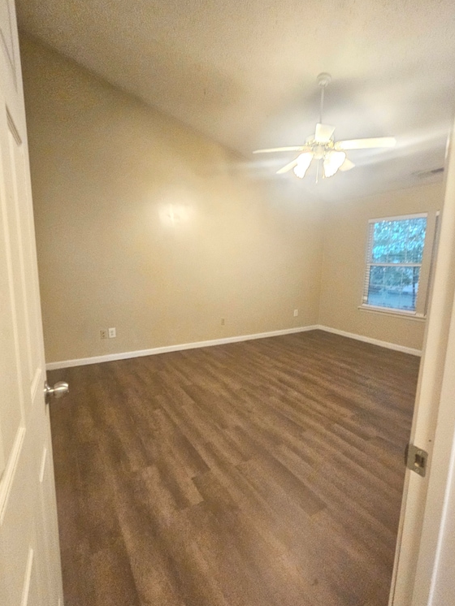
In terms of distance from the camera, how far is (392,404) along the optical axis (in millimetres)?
2725

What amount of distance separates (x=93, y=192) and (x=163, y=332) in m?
2.00

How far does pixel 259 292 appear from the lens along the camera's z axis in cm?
482

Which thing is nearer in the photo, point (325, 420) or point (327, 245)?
point (325, 420)

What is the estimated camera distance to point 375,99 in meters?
2.66

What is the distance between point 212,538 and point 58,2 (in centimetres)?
411

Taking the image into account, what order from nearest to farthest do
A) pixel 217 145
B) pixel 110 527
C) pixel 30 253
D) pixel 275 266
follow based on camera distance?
pixel 30 253 → pixel 110 527 → pixel 217 145 → pixel 275 266

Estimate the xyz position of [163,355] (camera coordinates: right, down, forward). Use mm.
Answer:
(-915, 755, 3922)

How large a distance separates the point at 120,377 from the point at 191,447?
1535mm

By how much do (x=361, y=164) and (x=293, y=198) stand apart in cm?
131

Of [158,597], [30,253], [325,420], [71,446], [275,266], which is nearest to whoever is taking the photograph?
[30,253]

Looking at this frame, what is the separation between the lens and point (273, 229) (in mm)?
4813

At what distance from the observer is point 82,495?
1558 mm

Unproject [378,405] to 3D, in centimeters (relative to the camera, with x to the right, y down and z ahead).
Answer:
(145, 100, 270)

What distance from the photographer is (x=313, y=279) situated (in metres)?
5.43

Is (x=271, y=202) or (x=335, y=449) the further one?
(x=271, y=202)

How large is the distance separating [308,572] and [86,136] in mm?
4235

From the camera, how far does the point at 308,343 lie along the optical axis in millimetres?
4678

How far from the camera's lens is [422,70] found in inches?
87.9

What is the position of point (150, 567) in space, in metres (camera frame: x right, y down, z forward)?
(-0.34, 1.17, 1.18)

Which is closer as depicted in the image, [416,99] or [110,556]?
[110,556]

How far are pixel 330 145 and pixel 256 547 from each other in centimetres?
286

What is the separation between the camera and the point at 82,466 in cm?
179
